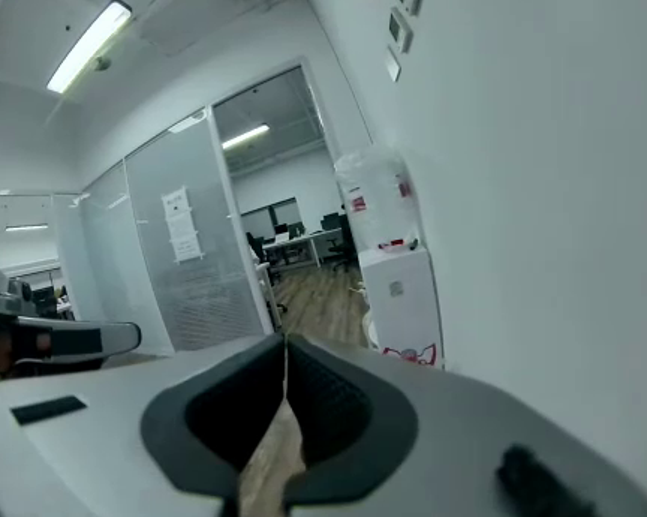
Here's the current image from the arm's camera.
Q1. Tell me if the spot at (324, 310) is beyond 20 feet from the camera. (yes/no)
A1. No.

Q2. Find out if the spot at (246, 264) is farther than 9 feet from the camera
(yes/no)
A2. No.

Q3. At what distance from the camera does the spot at (411, 179) appear, in feet?
A3. 2.8 feet.

